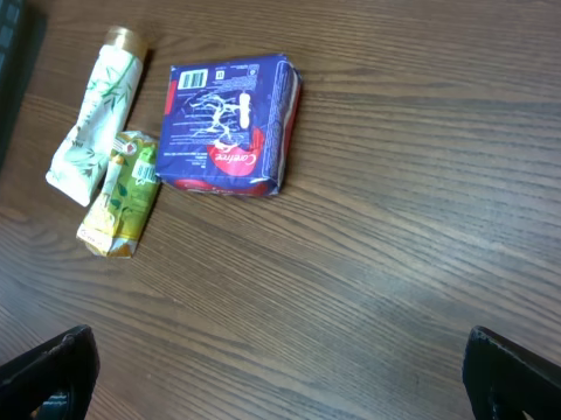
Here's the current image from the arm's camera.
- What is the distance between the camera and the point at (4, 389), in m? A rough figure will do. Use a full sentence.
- The camera is separated from the point at (4, 389) by 0.06 meters.
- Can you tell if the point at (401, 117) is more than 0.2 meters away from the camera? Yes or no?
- yes
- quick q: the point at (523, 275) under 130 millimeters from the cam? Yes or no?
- no
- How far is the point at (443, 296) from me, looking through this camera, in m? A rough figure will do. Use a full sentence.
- From the viewpoint of this photo, the point at (443, 296) is 0.30 meters away.
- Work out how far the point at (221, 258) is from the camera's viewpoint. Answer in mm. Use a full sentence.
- Measured from the camera, the point at (221, 258) is 382 millimeters away.
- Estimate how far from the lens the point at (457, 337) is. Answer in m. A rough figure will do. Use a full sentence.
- Seen from the camera, the point at (457, 337) lies at a depth of 0.29 meters.
